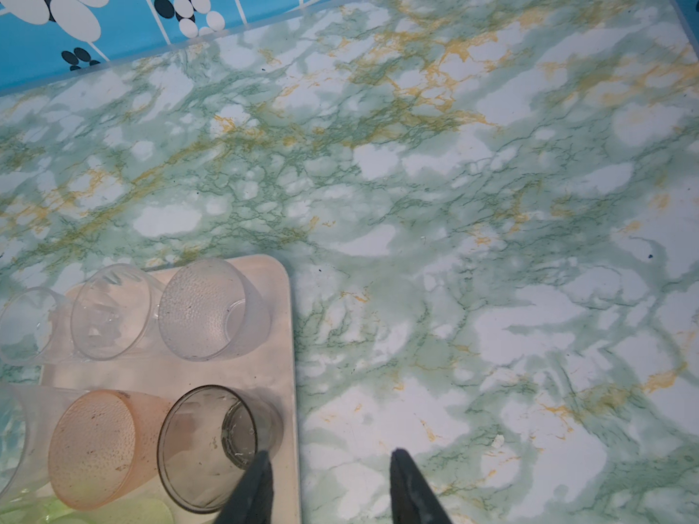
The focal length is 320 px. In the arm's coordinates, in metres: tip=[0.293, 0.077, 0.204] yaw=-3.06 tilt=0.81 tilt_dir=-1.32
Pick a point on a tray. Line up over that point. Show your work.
Tray: pixel (153, 371)
Spot straight below the gripper: (366, 422)
Error right in the picture ≈ -0.209 m
Error up in the picture ≈ 0.043 m
Picture right, in the arm's axes = (cos(yaw), sin(yaw)) = (cos(-3.06), sin(-3.06)) = (-0.997, -0.082)
Picture up, in the arm's axes = (-sin(yaw), cos(yaw)) = (0.082, -0.997)
Move = error right × picture right + error up × picture up = -0.209 × (-0.997, -0.082) + 0.043 × (0.082, -0.997) = (0.212, -0.026) m
Target = tip + move = (0.293, 0.077) + (0.212, -0.026) = (0.505, 0.051) m
Distance to move = √(0.212² + (-0.026)²) = 0.214 m
Already lined up (within 0.02 m)? 0.214 ≥ 0.02, so no
